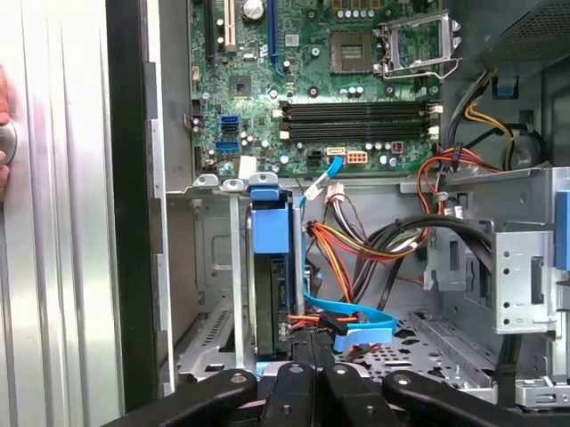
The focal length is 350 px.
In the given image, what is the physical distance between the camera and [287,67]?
33.5cm

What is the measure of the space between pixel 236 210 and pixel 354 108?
7.41 inches

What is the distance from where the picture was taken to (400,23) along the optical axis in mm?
333

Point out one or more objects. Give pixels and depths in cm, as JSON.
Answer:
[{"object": "seated disk", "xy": [270, 268], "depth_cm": 21.5}]

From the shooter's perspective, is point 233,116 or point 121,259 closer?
point 121,259

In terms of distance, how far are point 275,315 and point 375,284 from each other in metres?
0.178

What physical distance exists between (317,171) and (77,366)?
0.327 metres

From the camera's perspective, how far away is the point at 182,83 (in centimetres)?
32.2

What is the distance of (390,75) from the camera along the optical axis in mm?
342

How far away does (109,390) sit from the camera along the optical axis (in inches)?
14.77

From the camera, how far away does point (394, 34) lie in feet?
1.102

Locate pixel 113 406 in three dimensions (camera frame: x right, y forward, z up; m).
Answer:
(-0.185, 0.376, -0.203)

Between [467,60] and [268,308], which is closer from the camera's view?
[268,308]

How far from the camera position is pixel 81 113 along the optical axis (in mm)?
365

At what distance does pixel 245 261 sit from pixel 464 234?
0.171 meters

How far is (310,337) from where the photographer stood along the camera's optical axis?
15.7 centimetres

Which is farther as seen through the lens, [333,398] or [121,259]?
[121,259]

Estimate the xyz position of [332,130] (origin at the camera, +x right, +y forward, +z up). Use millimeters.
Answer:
(46, 341, 85)
